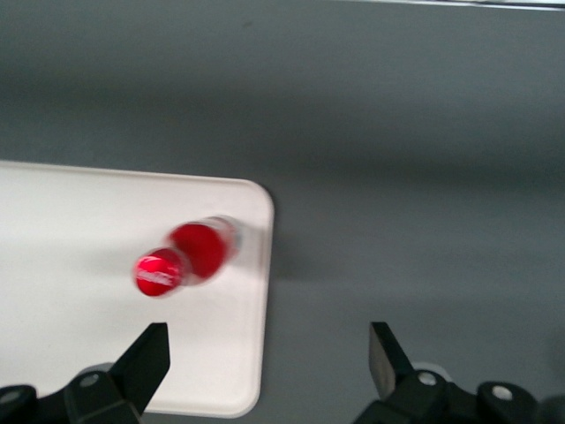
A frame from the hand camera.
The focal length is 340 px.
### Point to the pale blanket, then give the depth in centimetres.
This image doesn't seem to have a pale blanket in it.

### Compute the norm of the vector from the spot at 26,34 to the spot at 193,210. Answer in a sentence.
My estimate is 26.7 centimeters.

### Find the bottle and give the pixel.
191,256

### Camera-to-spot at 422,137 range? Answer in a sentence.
It's 38.6 centimeters away.

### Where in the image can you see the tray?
79,229

